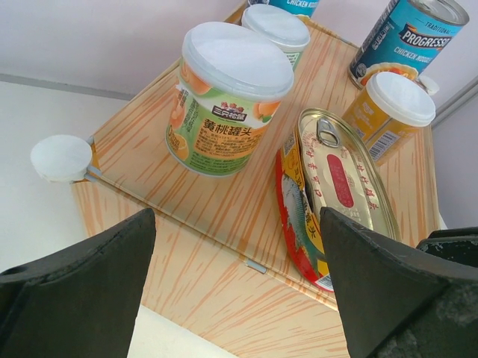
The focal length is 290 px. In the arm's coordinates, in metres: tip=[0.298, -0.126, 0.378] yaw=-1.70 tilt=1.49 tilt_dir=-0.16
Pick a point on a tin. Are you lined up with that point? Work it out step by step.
Tin: at (324, 163)
Spot straight below the gripper: (160, 324)
Error right in the picture: about 0.075 m
Error up in the picture: about 0.066 m
Picture right, in the arm's axes = (cos(yaw), sin(yaw)) = (cos(-1.70), sin(-1.70)) = (-0.129, -0.992)
Picture up, in the arm's axes = (-sin(yaw), cos(yaw)) = (0.992, -0.129)
Move = error right * picture right + error up * picture up = 0.075 * (-0.129, -0.992) + 0.066 * (0.992, -0.129) = (0.056, -0.083) m
Goal = tip + move = (0.298, -0.126) + (0.056, -0.083) = (0.354, -0.209) m
Length of the move = sqrt(0.056^2 + (-0.083)^2) = 0.100 m
Lined up (within 0.02 m)? 0.100 >= 0.02, so no
